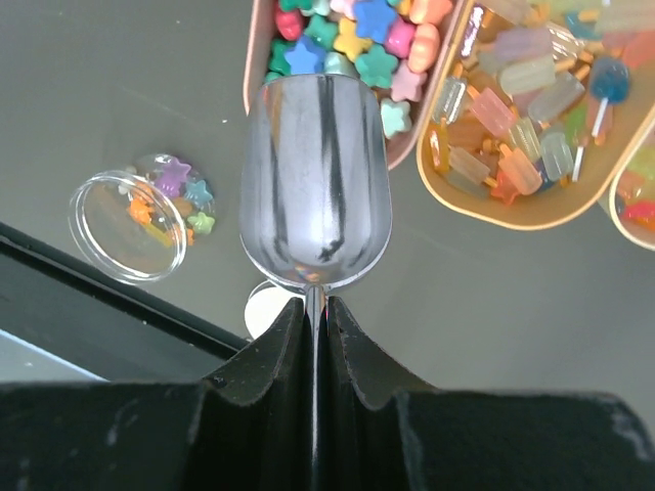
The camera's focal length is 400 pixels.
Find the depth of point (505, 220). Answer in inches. 9.2in.
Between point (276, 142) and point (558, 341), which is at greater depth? Point (558, 341).
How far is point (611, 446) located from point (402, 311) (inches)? 12.1in.
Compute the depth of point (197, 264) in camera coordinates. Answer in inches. 14.0in.
